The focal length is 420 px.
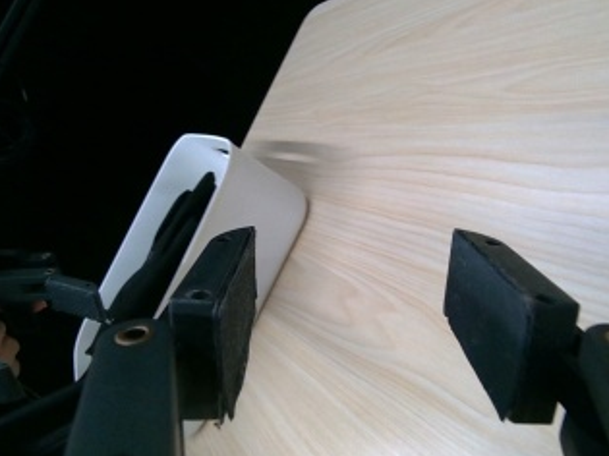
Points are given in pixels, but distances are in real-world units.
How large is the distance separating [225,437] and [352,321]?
164mm

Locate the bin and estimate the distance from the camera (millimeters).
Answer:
(244, 201), 346 millimeters

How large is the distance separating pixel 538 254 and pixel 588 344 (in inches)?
6.59

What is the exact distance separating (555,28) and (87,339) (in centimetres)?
51.6

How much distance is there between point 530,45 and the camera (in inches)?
10.76

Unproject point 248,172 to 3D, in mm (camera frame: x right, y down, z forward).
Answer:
(-46, -46, 349)

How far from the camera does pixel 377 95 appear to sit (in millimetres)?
386

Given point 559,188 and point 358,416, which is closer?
point 559,188

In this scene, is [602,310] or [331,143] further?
[331,143]

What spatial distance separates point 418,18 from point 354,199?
0.612ft

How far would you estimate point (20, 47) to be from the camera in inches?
33.79

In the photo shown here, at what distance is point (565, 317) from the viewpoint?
6.8cm

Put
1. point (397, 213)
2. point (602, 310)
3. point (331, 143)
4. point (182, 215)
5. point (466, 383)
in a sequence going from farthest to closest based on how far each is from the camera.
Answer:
point (331, 143)
point (182, 215)
point (397, 213)
point (466, 383)
point (602, 310)

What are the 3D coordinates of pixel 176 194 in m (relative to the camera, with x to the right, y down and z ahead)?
(-0.152, -0.040, 0.504)

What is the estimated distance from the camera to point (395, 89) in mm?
368

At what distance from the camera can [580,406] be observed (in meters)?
0.064

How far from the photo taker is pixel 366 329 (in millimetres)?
285

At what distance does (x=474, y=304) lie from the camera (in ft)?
0.291
